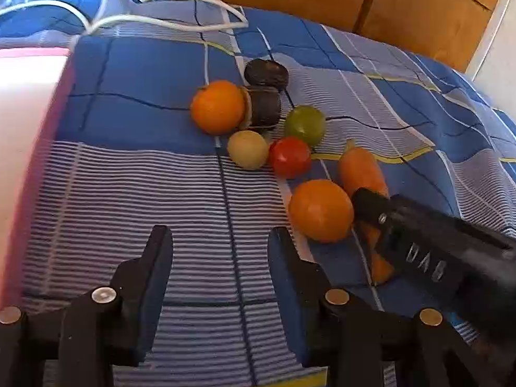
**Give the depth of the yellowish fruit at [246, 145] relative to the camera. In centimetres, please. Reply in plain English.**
From the lens, the yellowish fruit at [246, 145] is about 20 centimetres away.

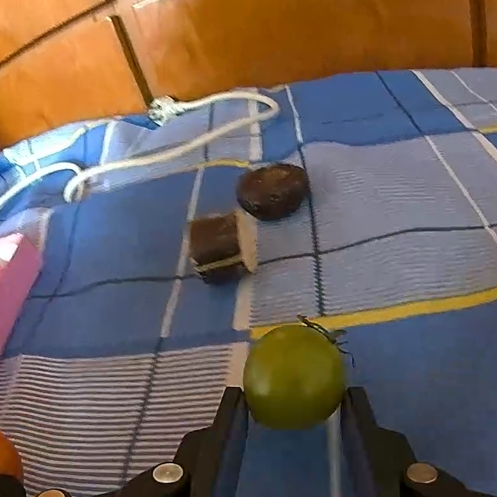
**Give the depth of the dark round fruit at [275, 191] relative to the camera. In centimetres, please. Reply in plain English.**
From the lens, the dark round fruit at [275, 191] is about 22 centimetres away.

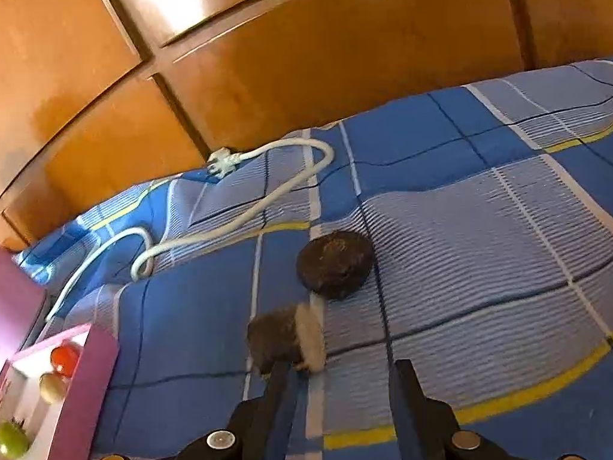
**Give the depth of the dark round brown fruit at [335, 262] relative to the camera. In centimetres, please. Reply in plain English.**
From the lens, the dark round brown fruit at [335, 262] is about 19 centimetres away.

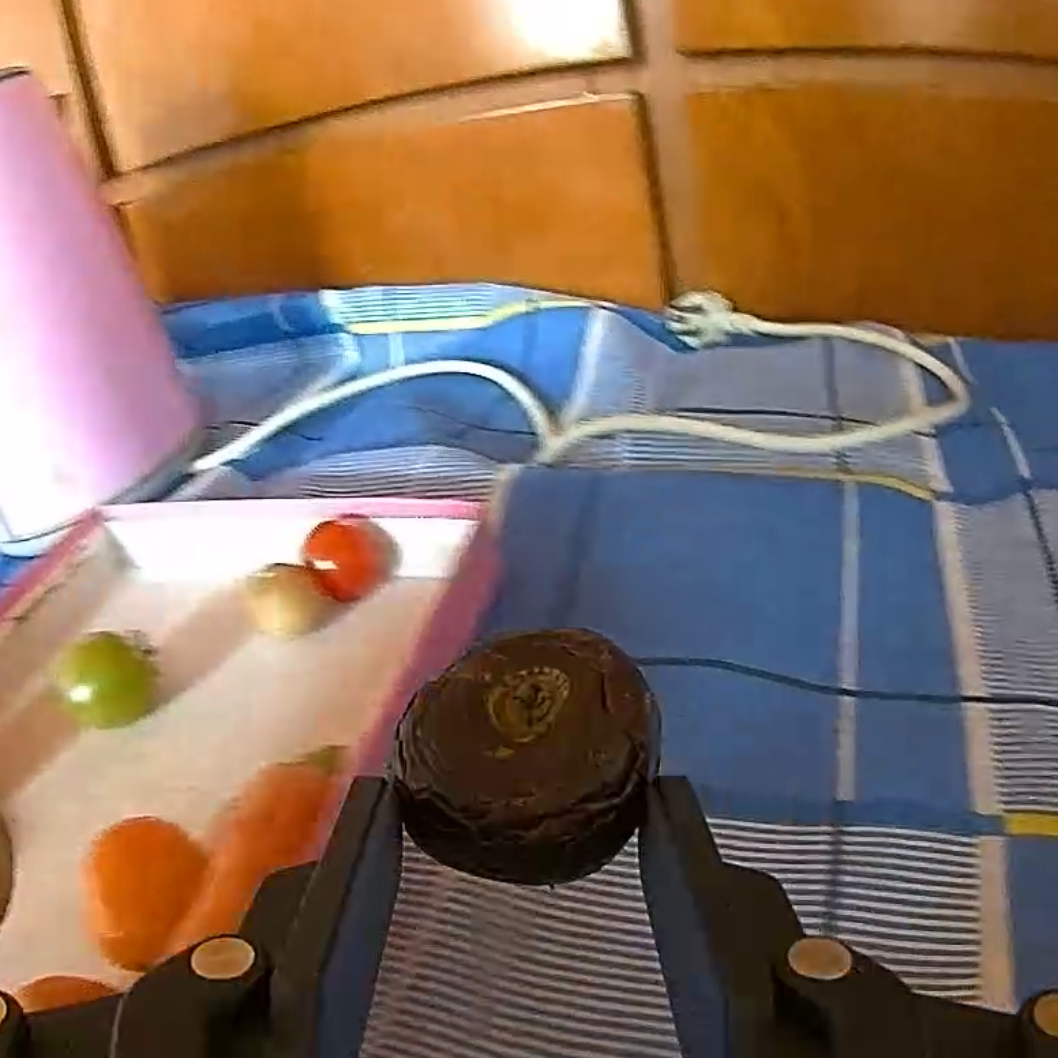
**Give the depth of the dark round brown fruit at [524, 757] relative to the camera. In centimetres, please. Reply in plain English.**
From the lens, the dark round brown fruit at [524, 757] is about 12 centimetres away.

